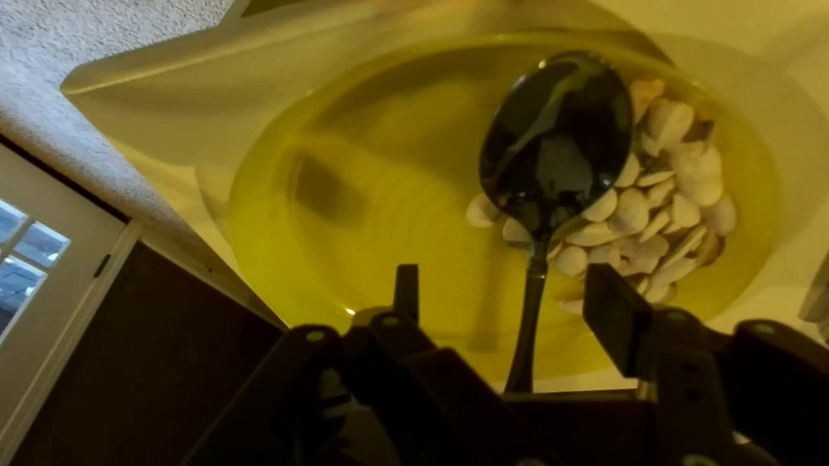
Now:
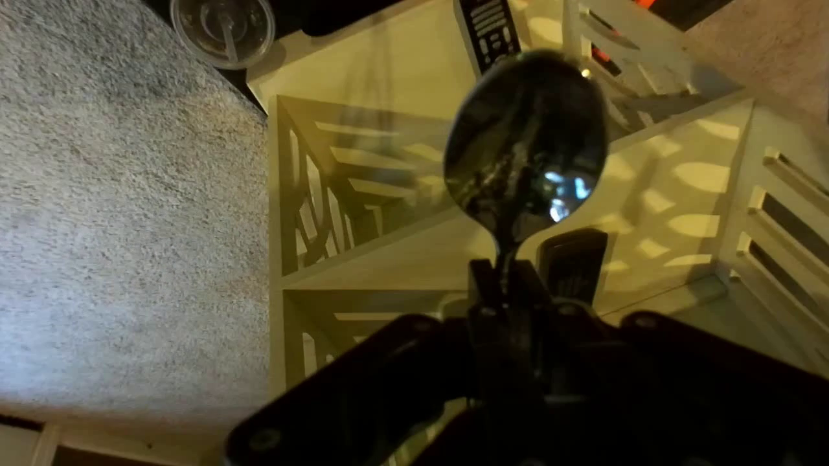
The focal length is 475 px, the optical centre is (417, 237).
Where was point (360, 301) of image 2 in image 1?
out of view
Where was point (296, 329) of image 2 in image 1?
out of view
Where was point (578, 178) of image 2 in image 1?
moved
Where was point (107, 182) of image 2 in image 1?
out of view
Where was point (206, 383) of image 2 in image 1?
hidden
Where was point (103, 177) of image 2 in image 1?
out of view
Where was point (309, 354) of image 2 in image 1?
out of view
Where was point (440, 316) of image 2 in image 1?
on the gripper
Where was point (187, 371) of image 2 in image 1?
hidden
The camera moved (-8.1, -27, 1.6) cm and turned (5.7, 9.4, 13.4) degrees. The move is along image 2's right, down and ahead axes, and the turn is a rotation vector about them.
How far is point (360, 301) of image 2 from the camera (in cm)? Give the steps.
In image 1: out of view, so can't triangulate
Depth ~ 39.8 cm
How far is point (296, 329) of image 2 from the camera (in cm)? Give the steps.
In image 1: out of view, so can't triangulate
Depth ~ 37.4 cm
